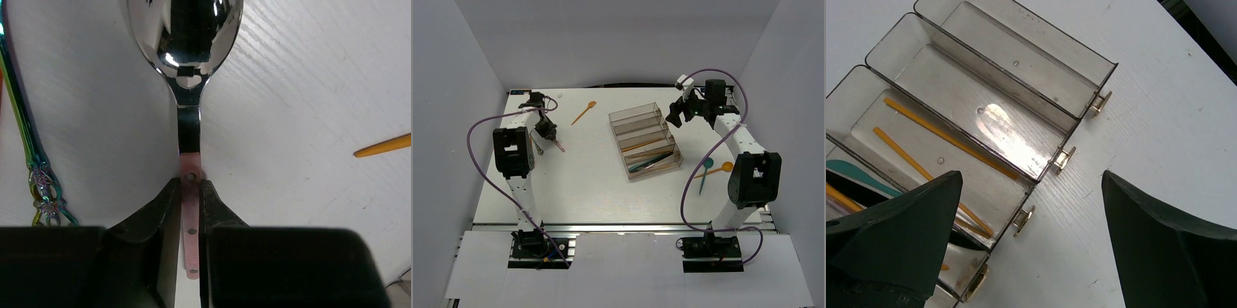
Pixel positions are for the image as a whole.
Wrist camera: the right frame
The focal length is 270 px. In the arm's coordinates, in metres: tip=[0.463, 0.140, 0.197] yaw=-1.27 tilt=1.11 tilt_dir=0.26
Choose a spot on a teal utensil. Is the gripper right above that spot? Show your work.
Teal utensil: at (852, 172)
Spot straight below the gripper: (1023, 194)
Offset right in the image ≈ -0.199 m
Offset up in the image ≈ 0.022 m
Image right, in the arm's axes = (cos(yaw), sin(yaw)) = (cos(-1.27), sin(-1.27)) = (0.296, -0.955)
Image up, in the arm's axes = (-sin(yaw), cos(yaw)) = (0.955, 0.296)
Move = offset right × image right + offset up × image up = -0.199 × (0.296, -0.955) + 0.022 × (0.955, 0.296) = (-0.038, 0.197) m
Target = tip + move = (0.463, 0.140) + (-0.038, 0.197) = (0.425, 0.337) m
Distance to move = √((-0.038)² + 0.197²) = 0.201 m
Lined up (within 0.02 m)? 0.201 ≥ 0.02, so no
